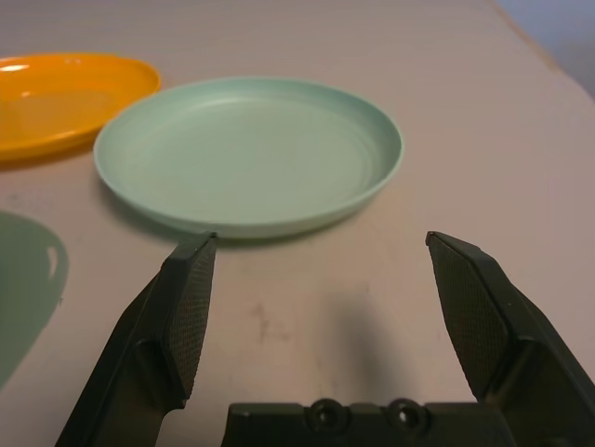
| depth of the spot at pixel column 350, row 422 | 6.0 cm |
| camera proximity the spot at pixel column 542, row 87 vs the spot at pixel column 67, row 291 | The spot at pixel column 67, row 291 |
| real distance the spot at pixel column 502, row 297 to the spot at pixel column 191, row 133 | 23.8 cm |
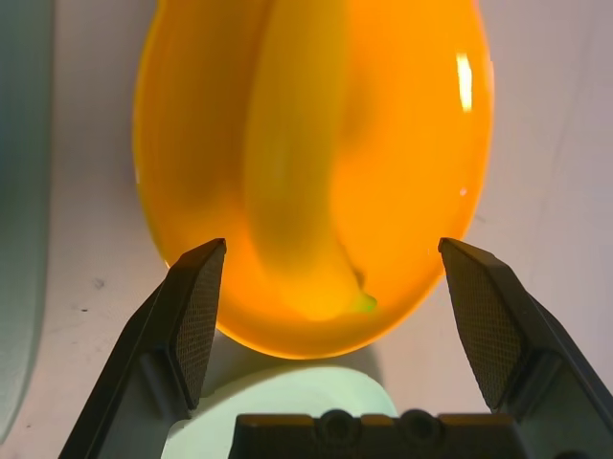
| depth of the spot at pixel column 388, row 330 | 19.8 cm |
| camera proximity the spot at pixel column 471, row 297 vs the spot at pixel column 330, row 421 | The spot at pixel column 330, row 421 |
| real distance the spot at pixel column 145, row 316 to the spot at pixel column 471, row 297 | 8.6 cm |
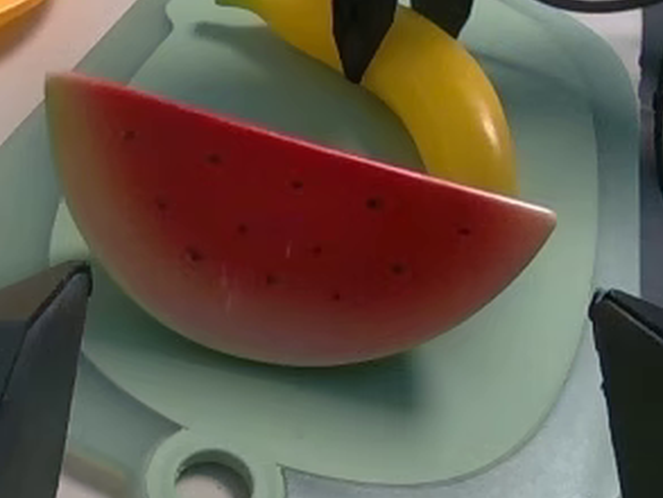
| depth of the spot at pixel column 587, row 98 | 39.5 cm |
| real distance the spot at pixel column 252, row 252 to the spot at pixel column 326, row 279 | 2.0 cm |
